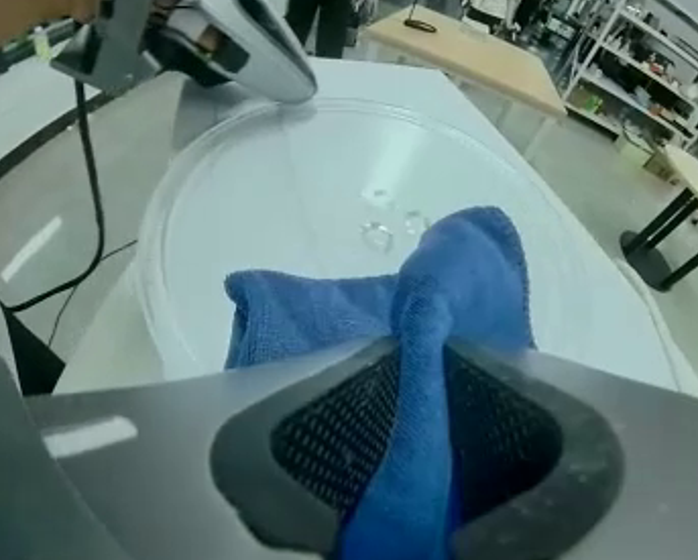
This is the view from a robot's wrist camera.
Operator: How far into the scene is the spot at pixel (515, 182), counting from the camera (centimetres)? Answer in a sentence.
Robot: In camera coordinates, the spot at pixel (515, 182) has a depth of 21.1 centimetres.
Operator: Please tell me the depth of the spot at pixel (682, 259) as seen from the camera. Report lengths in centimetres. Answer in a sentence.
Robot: The distance from the camera to the spot at pixel (682, 259) comes out to 166.0 centimetres.
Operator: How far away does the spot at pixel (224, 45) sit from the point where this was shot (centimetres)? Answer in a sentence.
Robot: Looking through the camera, the spot at pixel (224, 45) is about 14.9 centimetres away.
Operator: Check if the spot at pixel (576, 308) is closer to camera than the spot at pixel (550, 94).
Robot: Yes.
